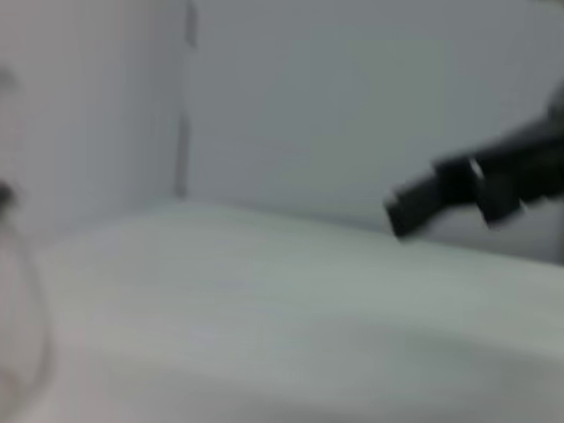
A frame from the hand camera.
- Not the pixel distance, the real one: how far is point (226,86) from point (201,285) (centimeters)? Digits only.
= 30.8
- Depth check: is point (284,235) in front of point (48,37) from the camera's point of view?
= Nope.
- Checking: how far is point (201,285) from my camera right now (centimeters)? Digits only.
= 67.5
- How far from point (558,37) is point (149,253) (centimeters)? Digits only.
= 41.4
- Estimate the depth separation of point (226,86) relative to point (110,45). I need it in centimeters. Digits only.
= 12.3
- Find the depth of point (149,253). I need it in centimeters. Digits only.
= 74.3
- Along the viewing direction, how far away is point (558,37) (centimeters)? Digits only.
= 81.9
